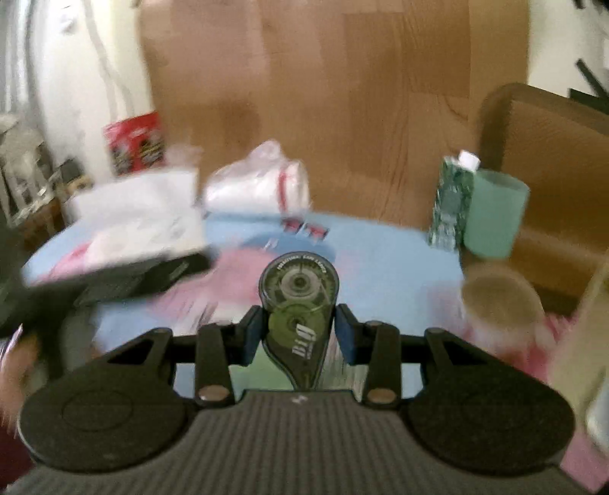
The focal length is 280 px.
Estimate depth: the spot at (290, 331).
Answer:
About 12.5 cm.
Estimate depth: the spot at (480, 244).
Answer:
About 29.5 cm.
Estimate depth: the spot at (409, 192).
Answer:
About 37.4 cm.
